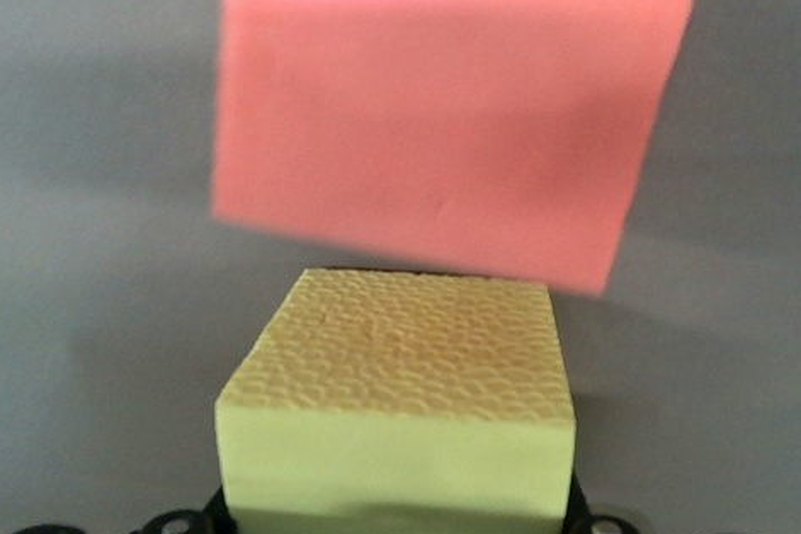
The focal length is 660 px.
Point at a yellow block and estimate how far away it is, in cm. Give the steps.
Pixel: (397, 424)
Endpoints: (220, 454), (572, 454)
Apparent span = 572 - 220 = 352 px
Physical span ≈ 5.7 cm
Depth = focal length × physical span / apparent span = 660 × 5.7 / 352 = 10.7 cm
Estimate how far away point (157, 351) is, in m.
0.19
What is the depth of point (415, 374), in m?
0.12
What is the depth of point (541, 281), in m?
0.16
